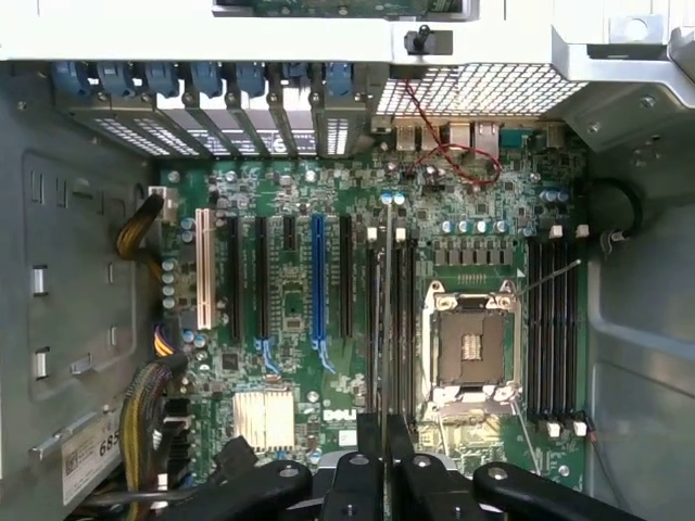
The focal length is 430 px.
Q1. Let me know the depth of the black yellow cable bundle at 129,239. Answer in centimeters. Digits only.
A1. 24.6

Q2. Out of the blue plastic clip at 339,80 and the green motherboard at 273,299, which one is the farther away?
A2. green motherboard

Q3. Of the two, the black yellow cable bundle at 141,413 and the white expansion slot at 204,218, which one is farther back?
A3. white expansion slot

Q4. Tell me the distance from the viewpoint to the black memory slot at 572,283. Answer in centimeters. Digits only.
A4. 32.7

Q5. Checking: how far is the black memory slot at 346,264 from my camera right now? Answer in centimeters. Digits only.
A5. 31.3

